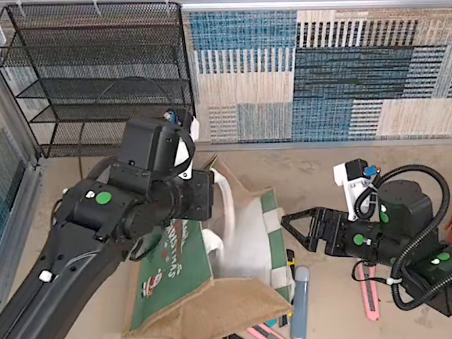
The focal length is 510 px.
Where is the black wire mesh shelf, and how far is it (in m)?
(71, 82), 1.124 m
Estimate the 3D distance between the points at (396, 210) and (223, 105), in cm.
63.6
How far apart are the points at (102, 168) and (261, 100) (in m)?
0.658
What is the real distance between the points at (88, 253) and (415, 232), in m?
0.395
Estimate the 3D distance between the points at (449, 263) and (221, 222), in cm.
39.9
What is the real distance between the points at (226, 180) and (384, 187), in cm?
26.2
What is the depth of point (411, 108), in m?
1.209
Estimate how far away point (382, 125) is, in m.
1.243
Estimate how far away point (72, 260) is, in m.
0.480
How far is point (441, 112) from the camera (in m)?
1.213
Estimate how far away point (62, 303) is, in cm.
46.2
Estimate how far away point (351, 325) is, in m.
0.943
